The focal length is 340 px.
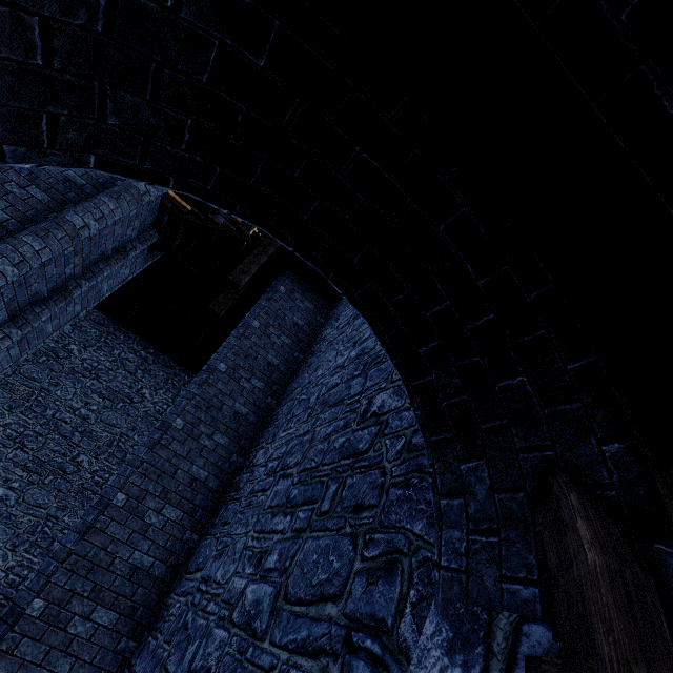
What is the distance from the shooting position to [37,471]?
12625 mm

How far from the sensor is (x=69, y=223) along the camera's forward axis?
5637mm

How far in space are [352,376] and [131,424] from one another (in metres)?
14.0

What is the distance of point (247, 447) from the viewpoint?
7.15 meters

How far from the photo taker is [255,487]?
212 inches

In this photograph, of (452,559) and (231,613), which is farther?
(231,613)

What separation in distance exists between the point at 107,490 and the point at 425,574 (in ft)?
19.2

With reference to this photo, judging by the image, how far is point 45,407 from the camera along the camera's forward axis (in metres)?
13.5

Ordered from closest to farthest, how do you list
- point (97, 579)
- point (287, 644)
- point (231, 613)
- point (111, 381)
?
point (287, 644), point (231, 613), point (97, 579), point (111, 381)

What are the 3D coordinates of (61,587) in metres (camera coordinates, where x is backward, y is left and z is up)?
(-4.84, 3.96, -3.61)

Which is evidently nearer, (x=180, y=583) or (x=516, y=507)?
(x=516, y=507)

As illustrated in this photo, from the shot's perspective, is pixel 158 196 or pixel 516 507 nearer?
pixel 516 507

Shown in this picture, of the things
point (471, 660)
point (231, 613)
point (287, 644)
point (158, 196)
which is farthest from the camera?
point (158, 196)

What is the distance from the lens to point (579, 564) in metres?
1.11

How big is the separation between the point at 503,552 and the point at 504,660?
363mm

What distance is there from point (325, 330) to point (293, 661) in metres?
6.94

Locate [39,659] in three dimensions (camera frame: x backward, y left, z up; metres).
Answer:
(-4.46, 3.94, -4.29)

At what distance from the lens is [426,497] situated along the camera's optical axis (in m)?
2.38

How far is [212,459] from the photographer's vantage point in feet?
21.9

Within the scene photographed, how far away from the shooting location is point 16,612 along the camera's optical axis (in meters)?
4.55

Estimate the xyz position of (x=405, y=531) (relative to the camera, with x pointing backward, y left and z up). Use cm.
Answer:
(-235, -48, -136)

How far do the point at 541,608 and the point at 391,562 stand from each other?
3.88 ft

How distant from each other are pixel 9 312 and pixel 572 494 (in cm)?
778
